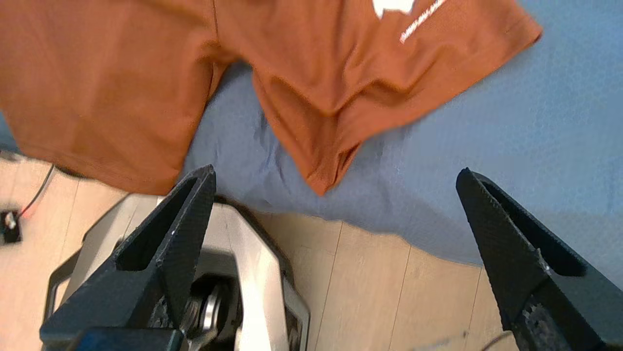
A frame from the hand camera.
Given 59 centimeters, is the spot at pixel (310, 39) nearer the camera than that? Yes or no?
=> yes
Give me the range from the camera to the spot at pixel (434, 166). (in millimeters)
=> Depth: 262 millimeters.
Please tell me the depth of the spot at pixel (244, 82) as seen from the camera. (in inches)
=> The spot at pixel (244, 82) sits about 11.3 inches away.
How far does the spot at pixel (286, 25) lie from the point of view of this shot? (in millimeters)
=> Depth: 259 millimeters.
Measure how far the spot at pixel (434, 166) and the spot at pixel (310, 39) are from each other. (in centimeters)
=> 14.8 centimeters or so.
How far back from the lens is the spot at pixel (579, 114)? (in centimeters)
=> Its depth is about 24.6 centimeters.
